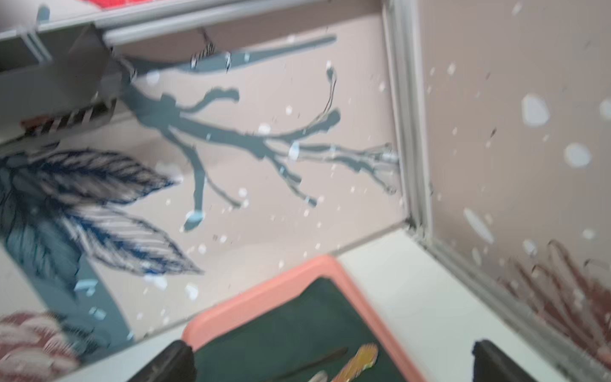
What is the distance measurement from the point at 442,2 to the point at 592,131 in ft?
0.835

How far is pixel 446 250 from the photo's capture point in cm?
54.1

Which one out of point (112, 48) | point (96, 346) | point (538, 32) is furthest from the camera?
point (96, 346)

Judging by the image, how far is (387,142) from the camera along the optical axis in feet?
1.972

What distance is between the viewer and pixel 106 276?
1.684 feet

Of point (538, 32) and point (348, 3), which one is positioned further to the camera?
point (348, 3)

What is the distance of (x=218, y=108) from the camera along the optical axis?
0.484m

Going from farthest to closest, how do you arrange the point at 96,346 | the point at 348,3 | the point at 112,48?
1. the point at 96,346
2. the point at 348,3
3. the point at 112,48

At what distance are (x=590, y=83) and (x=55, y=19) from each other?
0.605m

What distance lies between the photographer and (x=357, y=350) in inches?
14.13

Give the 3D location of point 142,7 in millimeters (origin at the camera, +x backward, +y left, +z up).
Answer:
(-357, 192, 203)

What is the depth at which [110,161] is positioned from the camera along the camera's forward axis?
462 millimetres

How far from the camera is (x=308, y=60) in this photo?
0.499 metres

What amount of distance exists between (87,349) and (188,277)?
202 mm

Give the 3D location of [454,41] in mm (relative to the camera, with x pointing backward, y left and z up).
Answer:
(-400, -217, 202)

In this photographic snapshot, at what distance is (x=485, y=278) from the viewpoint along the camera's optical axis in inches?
18.18

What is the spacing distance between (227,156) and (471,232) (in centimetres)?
45.0

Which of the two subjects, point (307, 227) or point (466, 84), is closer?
point (466, 84)

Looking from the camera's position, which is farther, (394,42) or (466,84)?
(394,42)

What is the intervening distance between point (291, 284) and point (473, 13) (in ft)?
1.547

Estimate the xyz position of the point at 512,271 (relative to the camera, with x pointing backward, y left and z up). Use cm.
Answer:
(-42.3, -32.5, -11.7)

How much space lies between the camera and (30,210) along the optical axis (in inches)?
17.87

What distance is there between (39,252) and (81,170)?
0.456ft
